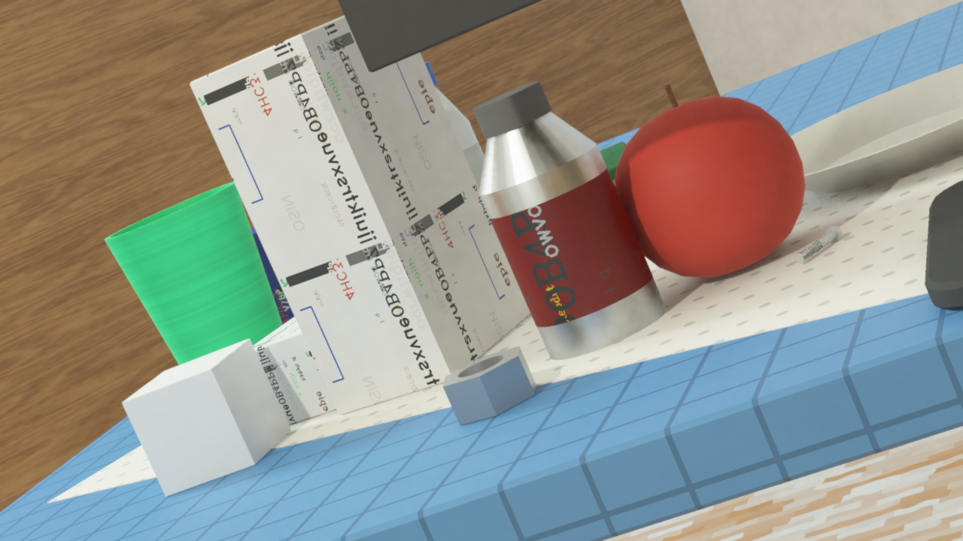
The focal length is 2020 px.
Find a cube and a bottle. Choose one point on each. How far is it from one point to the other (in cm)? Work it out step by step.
Cube: at (207, 418), depth: about 88.8 cm
Bottle: at (563, 227), depth: about 81.0 cm
Gap across the image: about 17.4 cm
Depth gap = 88.8 - 81.0 = 7.8 cm
Straight-line distance = sqrt(gap across the image^2 + depth gap^2) = sqrt(17.4^2 + 7.8^2) = 19.1 cm
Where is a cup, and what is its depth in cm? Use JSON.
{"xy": [199, 274], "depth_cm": 103.3}
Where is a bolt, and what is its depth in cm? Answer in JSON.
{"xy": [820, 243], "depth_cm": 81.8}
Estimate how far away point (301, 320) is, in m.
0.907
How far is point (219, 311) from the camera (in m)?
1.039
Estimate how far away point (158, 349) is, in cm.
408.2
